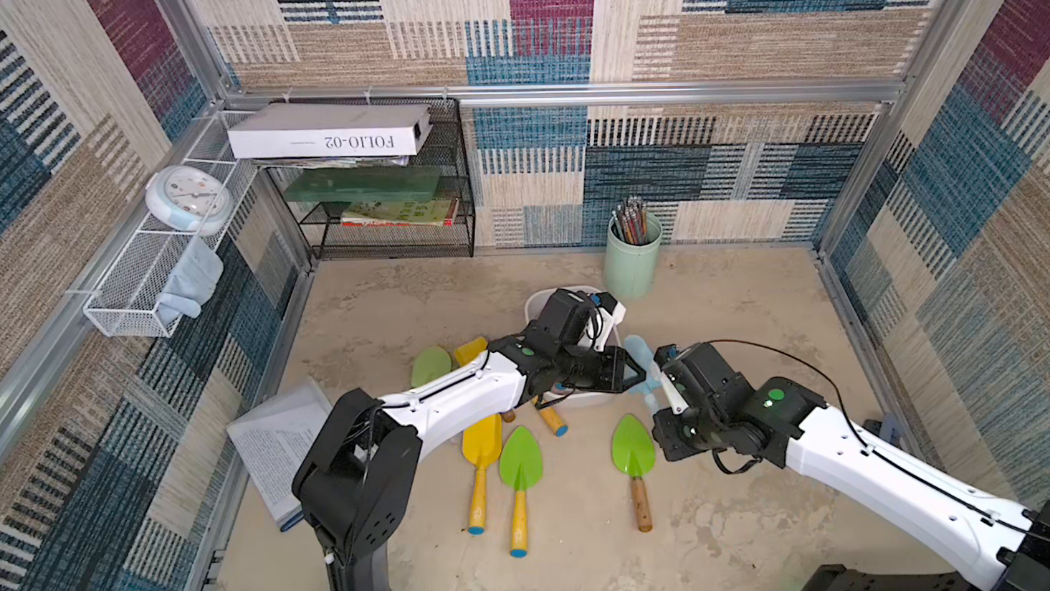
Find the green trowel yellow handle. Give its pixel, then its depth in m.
(521, 462), 0.918 m
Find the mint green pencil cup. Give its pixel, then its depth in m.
(629, 266), 1.080 m
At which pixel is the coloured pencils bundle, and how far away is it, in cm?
(630, 216), 104.7 cm
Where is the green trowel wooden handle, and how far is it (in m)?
(632, 450), 0.924 m
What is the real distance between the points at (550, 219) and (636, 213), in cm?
23.9
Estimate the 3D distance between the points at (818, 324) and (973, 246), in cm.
31.5
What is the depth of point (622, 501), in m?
0.878
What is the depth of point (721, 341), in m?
0.738
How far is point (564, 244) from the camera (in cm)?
126.3
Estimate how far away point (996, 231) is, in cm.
79.7
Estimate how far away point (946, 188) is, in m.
0.893
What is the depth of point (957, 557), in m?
0.443
